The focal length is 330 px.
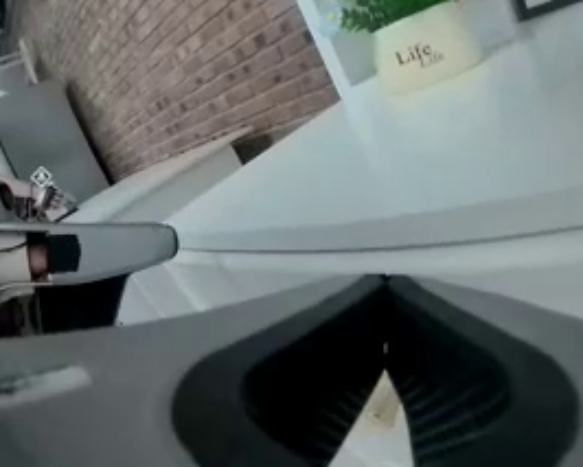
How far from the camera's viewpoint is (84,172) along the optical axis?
2016mm

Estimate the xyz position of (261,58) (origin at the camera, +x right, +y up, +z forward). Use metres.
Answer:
(-0.113, 0.515, 0.924)

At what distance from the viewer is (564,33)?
0.696 feet

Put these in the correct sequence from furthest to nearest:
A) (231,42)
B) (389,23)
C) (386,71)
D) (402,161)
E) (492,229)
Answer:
(231,42), (386,71), (389,23), (402,161), (492,229)

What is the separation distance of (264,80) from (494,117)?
3.074 feet

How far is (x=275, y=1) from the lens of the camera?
774mm

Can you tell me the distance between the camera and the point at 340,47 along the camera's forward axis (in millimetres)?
468

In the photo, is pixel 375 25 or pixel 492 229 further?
pixel 375 25

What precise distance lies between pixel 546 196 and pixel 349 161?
5.71 inches

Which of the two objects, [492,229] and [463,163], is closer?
[492,229]

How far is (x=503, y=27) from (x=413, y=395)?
1.348 ft

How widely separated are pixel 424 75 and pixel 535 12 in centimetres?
33.7

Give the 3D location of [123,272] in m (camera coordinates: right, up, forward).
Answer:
(-0.096, -0.026, 0.201)

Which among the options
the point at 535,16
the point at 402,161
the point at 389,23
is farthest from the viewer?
the point at 535,16

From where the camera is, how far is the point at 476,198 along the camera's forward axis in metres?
0.11

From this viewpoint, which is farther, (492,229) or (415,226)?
(415,226)

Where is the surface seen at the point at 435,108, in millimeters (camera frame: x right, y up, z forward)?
(109, 92, 225)

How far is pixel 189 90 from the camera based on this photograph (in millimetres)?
1219

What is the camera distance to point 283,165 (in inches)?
11.90

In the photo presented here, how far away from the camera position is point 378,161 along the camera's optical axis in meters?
0.19

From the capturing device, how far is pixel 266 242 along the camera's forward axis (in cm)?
19.5

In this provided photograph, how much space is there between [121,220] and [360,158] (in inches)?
30.45

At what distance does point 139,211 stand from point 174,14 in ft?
2.36
